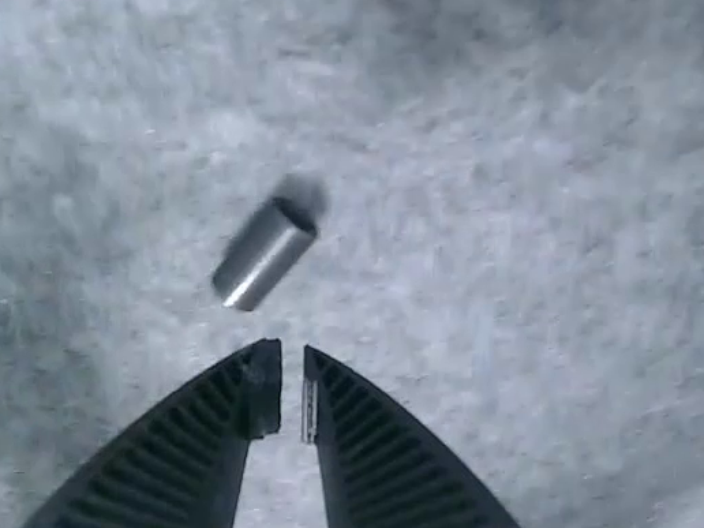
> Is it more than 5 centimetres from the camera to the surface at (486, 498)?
Yes.
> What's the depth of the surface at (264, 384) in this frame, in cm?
Estimated at 11.5 centimetres.
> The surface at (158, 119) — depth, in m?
It's roughly 0.179 metres from the lens.
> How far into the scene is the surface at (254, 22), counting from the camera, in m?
Looks like 0.168 metres.
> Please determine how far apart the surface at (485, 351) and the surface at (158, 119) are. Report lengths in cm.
Roughly 13.3 centimetres.
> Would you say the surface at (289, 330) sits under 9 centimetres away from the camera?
No.
